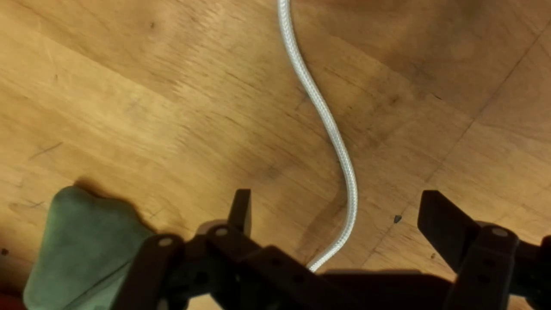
**Question:** Can you tell how far pixel [367, 292] is from the camera? (in mm)
**Answer:** 88 millimetres

**Question:** Can you tell how far pixel [336, 29] is from the camera? (in mm)
**Answer:** 173 millimetres

**Question:** Can you tell how far pixel [32, 146] is from the camera? (in mm)
**Answer:** 194 millimetres

**Question:** Can you tell how far pixel [133, 82] is from the camera? (in mm)
**Answer:** 181 millimetres

**Question:** Can you tell how far pixel [47, 269] is from the camera? (in mm)
**Answer:** 189 millimetres

**Question:** Can you tell how far pixel [459, 138] is from the camera? (in mm)
**Answer:** 196 millimetres

**Question:** For this image, determine the depth of pixel [253, 201]. (in mm)
**Answer:** 209 millimetres

**Question:** Measure the straight-line distance from pixel [253, 201] to pixel [367, 292]. (in mm)
**Answer:** 128 millimetres

